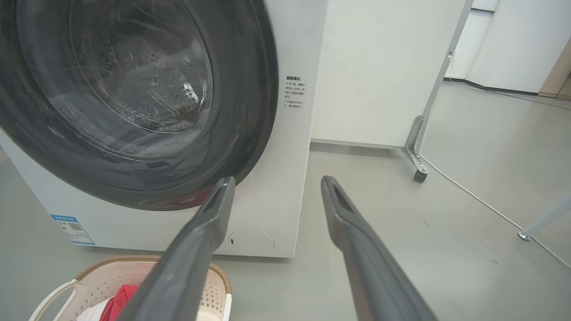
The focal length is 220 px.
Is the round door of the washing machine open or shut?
It is shut.
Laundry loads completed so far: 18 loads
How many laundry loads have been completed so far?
A total of 18 loads have been completed so far.
Give me the range from the camera to the spot at pixel (490,68).
2712 millimetres
Which is at less depth: the door at (111,89) or the spot at pixel (438,288)?
The door at (111,89)
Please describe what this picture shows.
The picture shows two gripper fingers in front of a white front-loading washing machine, with a basket holding red and white fabric on the grey floor below.
